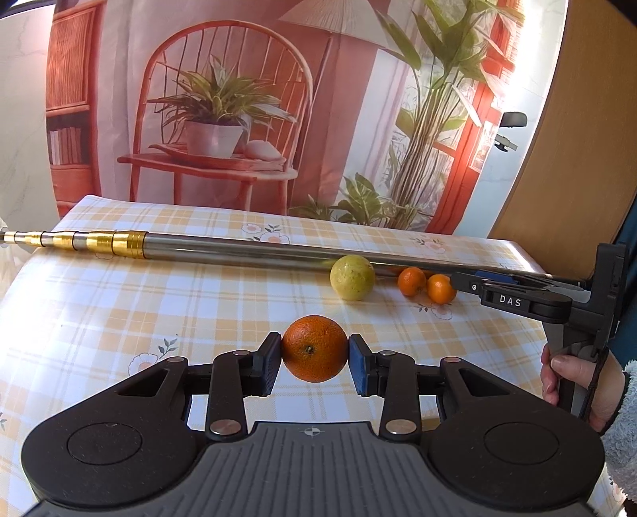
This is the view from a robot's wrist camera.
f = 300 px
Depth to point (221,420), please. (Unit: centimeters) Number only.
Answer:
6.2
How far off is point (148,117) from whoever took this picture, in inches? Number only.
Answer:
22.1
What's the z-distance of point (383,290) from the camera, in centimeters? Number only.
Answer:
34.6
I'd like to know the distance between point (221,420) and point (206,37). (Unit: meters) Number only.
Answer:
0.698
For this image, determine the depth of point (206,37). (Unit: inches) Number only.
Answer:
18.3
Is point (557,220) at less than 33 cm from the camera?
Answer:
nope
